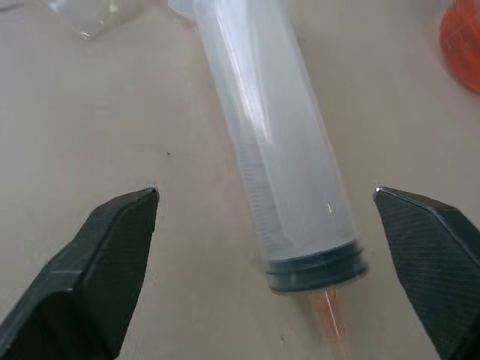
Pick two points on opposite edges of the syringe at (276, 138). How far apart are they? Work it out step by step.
Physical size: about 4.3 cm
Edges: (235, 150), (324, 126)
Apparent size = sqrt((324 - 235)^2 + (150 - 126)^2) = 92 px
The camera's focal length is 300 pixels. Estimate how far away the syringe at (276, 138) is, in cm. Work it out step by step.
Depth = focal length * physical size / apparent size = 300 * 4.3 / 92 = 14.0 cm
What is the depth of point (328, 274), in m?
0.109
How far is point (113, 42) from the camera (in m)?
0.138
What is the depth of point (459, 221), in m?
0.067
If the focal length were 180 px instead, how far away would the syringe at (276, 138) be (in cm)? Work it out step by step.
Depth = focal length * physical size / apparent size = 180 * 4.3 / 92 = 8.4 cm
